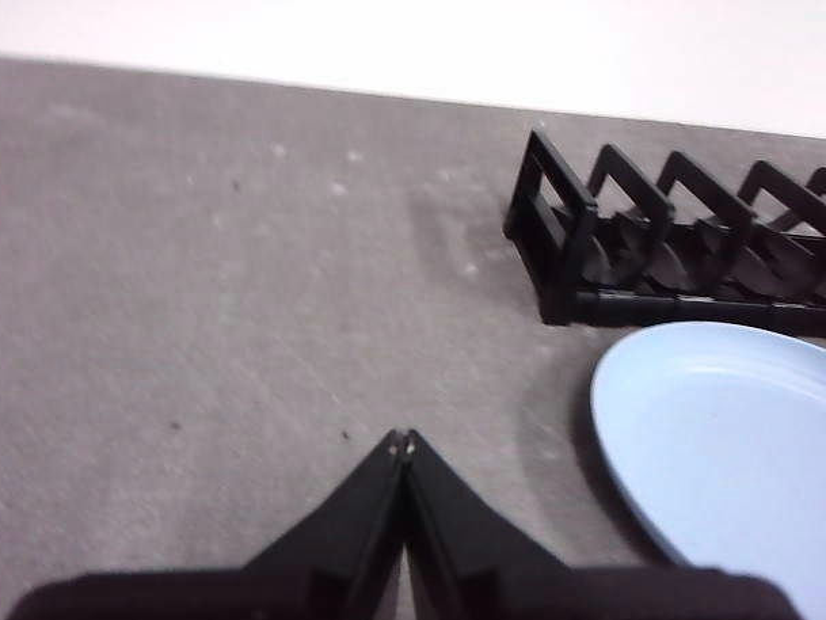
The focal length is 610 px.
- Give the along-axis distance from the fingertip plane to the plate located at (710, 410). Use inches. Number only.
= 6.6
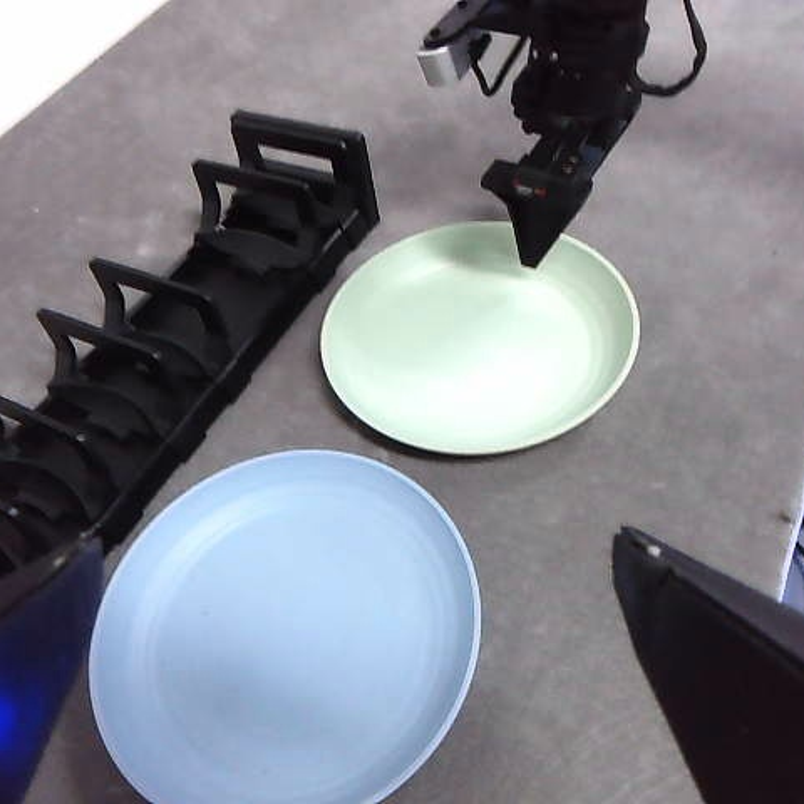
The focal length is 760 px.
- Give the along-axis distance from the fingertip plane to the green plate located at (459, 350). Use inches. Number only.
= 14.4
